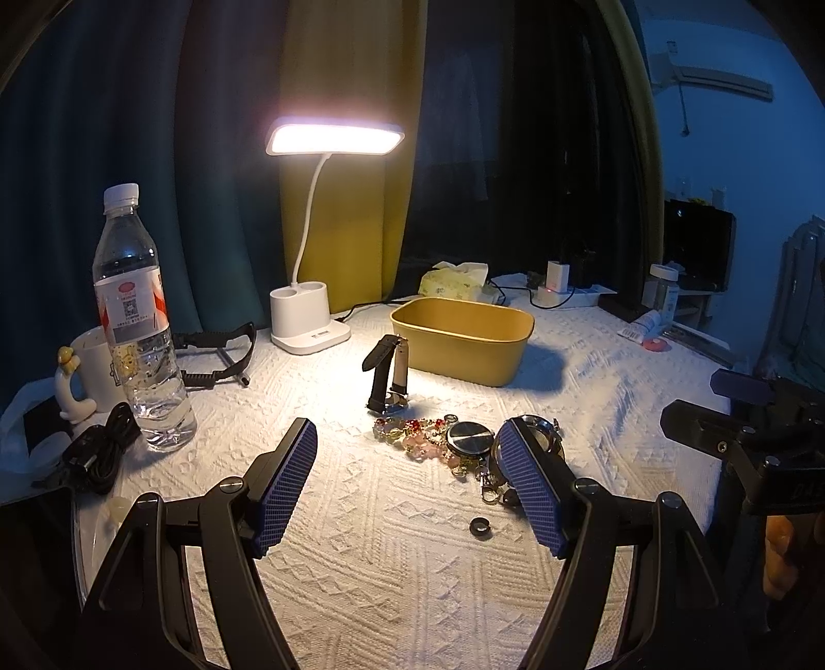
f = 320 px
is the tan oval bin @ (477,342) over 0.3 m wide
No

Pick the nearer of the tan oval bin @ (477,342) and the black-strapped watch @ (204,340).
The tan oval bin

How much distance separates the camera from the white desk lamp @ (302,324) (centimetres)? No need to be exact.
About 43 cm

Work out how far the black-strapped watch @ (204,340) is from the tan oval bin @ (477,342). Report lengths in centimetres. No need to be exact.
About 36 cm

